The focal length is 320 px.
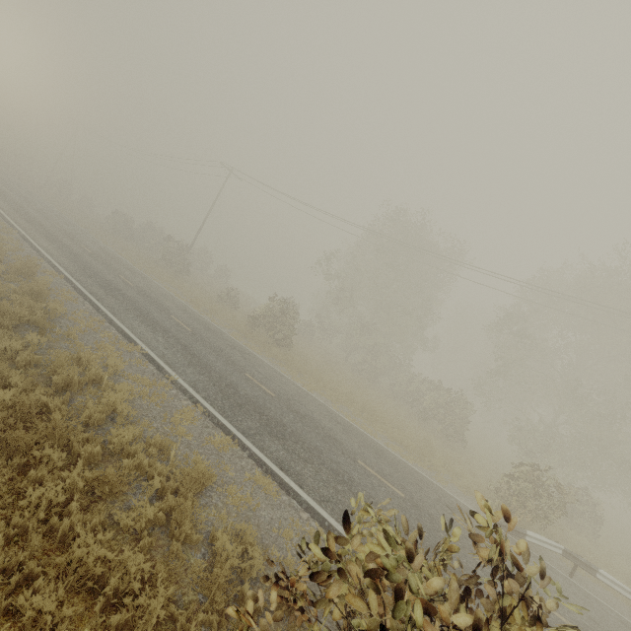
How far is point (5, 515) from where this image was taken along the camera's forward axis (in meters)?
4.52

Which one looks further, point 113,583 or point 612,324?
point 612,324

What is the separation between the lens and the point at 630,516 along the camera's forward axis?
92.0 ft

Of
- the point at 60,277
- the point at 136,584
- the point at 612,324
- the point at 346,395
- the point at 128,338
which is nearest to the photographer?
the point at 136,584

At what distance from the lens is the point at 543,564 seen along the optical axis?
2.67 metres

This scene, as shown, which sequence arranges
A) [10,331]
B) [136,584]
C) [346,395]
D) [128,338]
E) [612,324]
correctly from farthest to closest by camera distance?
[612,324] → [346,395] → [128,338] → [10,331] → [136,584]

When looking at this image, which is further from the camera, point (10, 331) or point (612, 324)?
point (612, 324)

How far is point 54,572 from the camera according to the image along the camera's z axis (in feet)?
12.8

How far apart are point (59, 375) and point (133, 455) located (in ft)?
9.27

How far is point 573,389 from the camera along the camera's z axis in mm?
20562

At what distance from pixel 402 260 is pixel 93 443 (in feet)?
87.3

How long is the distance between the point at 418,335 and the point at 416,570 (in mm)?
29400

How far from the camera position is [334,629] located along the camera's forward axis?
201 inches

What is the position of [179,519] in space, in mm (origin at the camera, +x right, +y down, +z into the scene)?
(-2320, 3484, 5398)

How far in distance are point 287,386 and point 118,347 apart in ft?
23.6

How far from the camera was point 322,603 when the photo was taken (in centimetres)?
278

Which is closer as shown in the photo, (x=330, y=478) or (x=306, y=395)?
(x=330, y=478)

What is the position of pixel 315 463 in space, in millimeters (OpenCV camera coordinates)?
(-15, 4398, 9352)

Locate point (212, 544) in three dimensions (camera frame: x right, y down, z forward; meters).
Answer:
(-1.79, 3.97, 5.47)

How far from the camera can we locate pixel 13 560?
3791 mm
